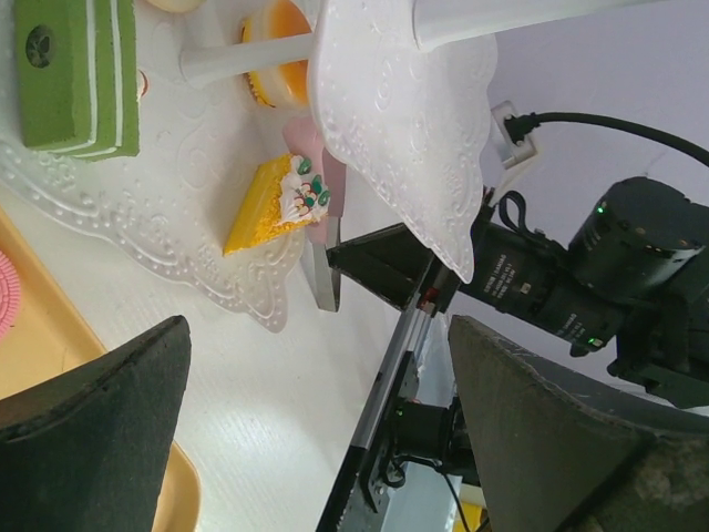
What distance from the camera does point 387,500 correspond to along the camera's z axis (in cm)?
58.0

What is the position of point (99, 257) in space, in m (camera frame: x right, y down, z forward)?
(-0.115, -0.004, 0.207)

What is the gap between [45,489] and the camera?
0.224ft

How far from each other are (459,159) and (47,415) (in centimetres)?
22.7

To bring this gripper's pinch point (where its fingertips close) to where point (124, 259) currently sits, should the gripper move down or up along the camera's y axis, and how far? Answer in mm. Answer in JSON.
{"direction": "up", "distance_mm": 21}

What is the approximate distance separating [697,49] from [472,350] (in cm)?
57.8

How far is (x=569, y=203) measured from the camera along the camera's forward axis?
0.68 metres

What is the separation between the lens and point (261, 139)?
322 millimetres

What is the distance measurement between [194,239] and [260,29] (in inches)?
5.26

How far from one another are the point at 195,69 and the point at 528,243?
0.771ft

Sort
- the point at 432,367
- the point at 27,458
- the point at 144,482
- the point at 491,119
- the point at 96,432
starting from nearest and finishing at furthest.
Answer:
1. the point at 27,458
2. the point at 96,432
3. the point at 144,482
4. the point at 491,119
5. the point at 432,367

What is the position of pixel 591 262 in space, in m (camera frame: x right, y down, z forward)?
(0.144, -0.002, 0.299)

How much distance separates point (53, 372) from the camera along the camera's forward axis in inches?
7.41

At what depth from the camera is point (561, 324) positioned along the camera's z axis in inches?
12.99

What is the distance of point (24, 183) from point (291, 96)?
176mm

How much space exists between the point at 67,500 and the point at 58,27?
163mm

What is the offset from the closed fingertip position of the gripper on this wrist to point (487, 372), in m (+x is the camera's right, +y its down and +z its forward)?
(0.043, 0.008, -0.032)

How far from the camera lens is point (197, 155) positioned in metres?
0.26

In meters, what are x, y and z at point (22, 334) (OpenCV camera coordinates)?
(-0.129, 0.026, 0.176)

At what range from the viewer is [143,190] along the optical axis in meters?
0.23

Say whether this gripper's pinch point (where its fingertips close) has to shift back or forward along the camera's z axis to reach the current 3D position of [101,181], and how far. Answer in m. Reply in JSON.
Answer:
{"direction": "forward", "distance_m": 0.054}

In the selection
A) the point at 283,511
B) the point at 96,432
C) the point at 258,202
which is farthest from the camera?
the point at 283,511

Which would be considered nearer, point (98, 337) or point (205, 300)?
point (98, 337)

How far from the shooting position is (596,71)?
22.47 inches

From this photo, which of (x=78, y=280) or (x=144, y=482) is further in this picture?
(x=78, y=280)

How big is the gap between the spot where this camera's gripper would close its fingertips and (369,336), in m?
0.39

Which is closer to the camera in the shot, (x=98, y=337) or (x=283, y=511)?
(x=98, y=337)
